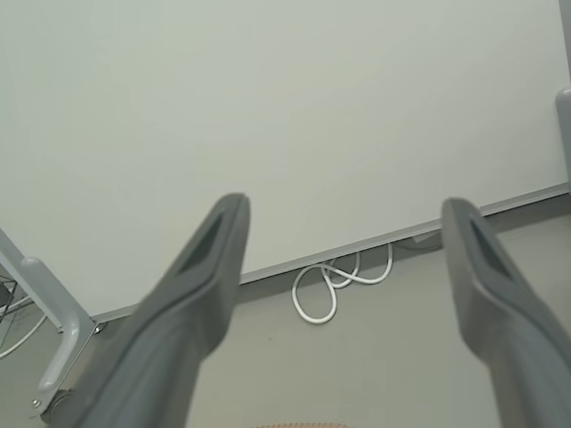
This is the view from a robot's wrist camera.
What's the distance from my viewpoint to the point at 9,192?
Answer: From the viewpoint of this photo, the point at 9,192 is 0.87 m away.
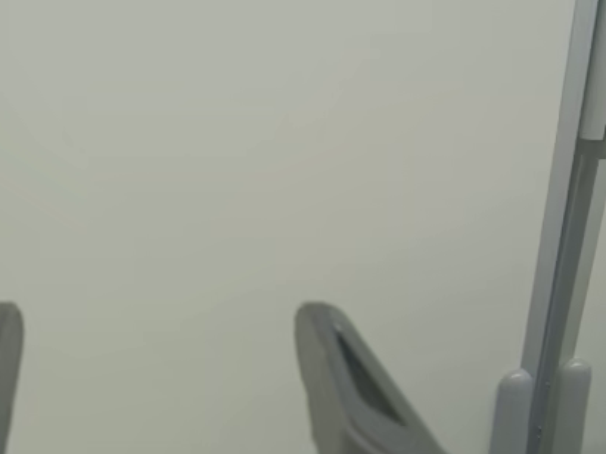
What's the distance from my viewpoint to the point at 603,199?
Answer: From the viewpoint of this photo, the point at 603,199 is 0.81 m away.
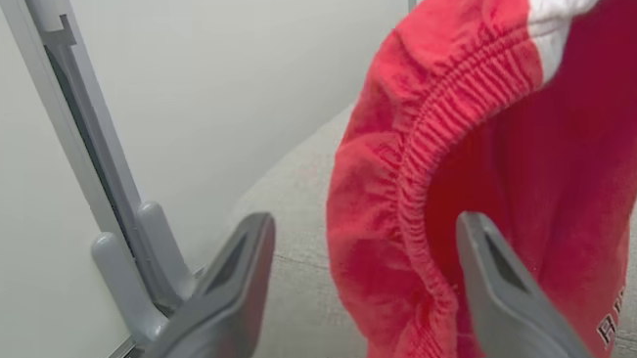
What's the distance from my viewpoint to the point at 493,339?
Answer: From the viewpoint of this photo, the point at 493,339 is 0.08 m away.
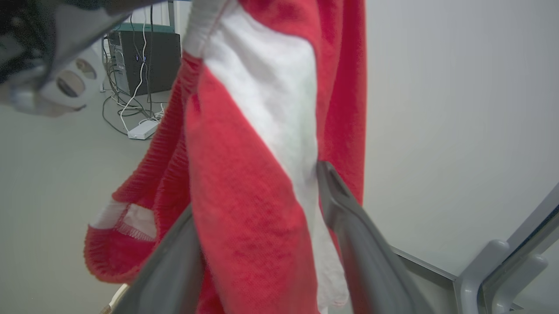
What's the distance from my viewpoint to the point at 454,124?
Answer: From the viewpoint of this photo, the point at 454,124 is 0.45 m away.
